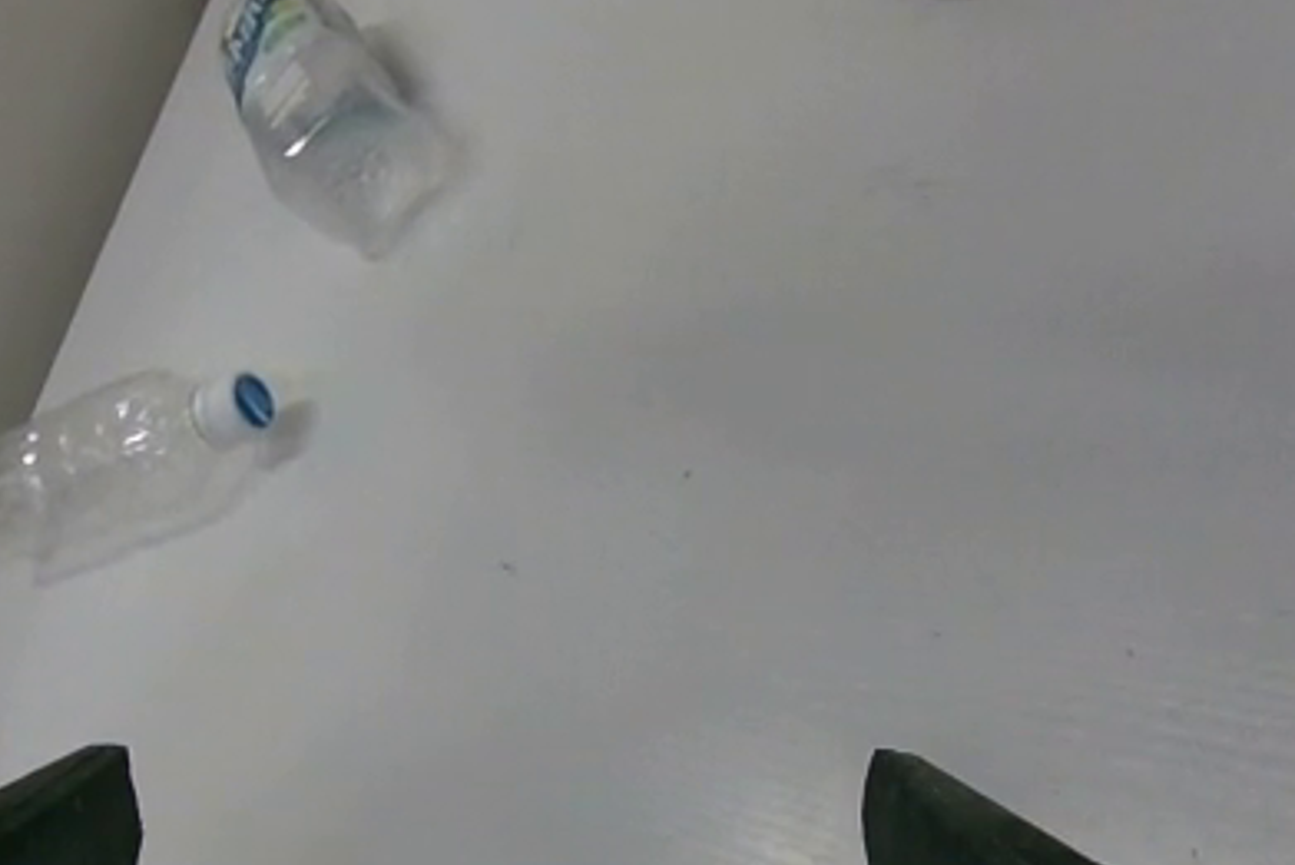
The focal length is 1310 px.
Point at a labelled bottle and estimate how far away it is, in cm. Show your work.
Position in the image: (326, 101)
Endpoints: (267, 173), (384, 56)
Size in pixels = √((384 − 267)² + (173 − 56)²) = 165 px
Physical size ≈ 7.9 cm
Distance from the camera = focal length × physical size / size in pixels = 1310 × 7.9 / 165 = 62.7 cm
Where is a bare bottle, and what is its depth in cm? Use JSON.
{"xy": [104, 468], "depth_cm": 61.9}
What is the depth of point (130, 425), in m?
0.595
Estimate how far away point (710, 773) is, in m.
0.387
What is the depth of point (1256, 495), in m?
0.315
